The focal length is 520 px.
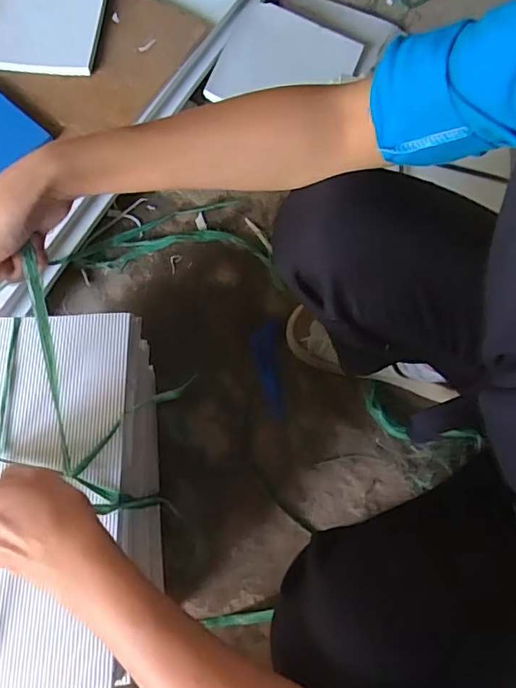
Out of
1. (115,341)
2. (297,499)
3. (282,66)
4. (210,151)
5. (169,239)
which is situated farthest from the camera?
(282,66)

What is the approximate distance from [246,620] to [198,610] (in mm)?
56

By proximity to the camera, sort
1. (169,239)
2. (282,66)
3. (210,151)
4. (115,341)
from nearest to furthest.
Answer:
1. (210,151)
2. (115,341)
3. (169,239)
4. (282,66)

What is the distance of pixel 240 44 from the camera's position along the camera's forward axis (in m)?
0.767

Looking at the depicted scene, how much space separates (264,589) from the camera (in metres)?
0.625

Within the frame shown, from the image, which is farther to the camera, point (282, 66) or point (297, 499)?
point (282, 66)

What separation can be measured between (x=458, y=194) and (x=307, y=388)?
0.342m

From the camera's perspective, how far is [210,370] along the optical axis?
2.280 ft

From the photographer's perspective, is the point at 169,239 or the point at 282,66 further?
the point at 282,66

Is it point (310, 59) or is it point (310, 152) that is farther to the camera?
point (310, 59)

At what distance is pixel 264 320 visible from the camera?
0.720 m

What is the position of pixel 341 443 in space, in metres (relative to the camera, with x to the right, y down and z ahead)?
(0.103, 0.123, 0.679)

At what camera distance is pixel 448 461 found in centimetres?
67.3

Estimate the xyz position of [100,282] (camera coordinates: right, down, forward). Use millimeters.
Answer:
(-225, -89, 721)

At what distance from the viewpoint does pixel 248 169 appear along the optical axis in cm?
34.8

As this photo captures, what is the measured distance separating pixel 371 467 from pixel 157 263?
0.393 meters

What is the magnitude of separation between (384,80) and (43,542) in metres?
0.342

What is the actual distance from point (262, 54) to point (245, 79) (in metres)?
0.050

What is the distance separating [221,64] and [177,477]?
1.965 ft

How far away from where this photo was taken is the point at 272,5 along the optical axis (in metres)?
0.777

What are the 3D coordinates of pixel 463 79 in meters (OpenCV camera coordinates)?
(0.106, -0.137, 0.262)

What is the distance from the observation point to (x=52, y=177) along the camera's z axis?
309 millimetres

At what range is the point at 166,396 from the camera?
442 mm
